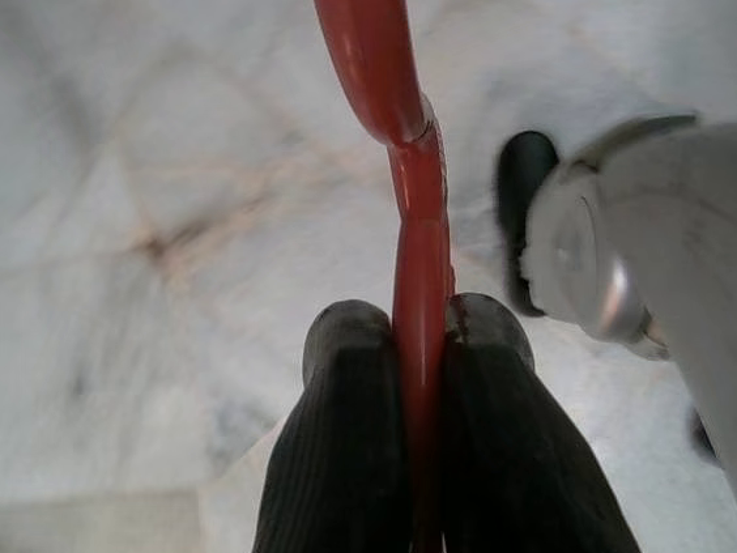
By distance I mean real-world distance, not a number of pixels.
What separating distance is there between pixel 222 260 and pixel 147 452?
27.0 cm

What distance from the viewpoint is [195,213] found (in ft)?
2.072

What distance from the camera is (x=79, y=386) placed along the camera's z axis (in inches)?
26.56

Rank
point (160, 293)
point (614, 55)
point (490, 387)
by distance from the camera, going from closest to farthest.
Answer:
point (490, 387), point (614, 55), point (160, 293)

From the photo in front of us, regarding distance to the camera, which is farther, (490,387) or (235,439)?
(235,439)

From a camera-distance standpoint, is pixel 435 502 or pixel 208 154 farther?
pixel 208 154

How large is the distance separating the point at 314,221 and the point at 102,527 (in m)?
0.493

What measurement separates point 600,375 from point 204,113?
54.5 cm

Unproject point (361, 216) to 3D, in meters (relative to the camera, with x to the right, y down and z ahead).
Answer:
(-0.009, -0.068, 0.610)

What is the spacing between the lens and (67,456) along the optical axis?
0.687 metres

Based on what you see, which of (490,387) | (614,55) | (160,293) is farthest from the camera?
(160,293)

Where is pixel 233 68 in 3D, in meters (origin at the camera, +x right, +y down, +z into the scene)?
(-0.154, -0.236, 0.609)

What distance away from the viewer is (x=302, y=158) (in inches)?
24.06

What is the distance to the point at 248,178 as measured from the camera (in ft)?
2.034

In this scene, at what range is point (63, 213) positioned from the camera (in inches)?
25.71

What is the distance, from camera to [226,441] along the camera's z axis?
65.8 centimetres

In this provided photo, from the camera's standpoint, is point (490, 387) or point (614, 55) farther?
point (614, 55)

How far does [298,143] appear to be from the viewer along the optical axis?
610 millimetres

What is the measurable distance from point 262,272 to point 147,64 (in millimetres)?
274

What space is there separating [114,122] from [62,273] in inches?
7.83

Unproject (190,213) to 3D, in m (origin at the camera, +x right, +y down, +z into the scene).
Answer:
(-0.212, -0.074, 0.632)

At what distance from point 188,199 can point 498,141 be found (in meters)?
0.362

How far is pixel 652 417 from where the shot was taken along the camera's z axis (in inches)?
23.76
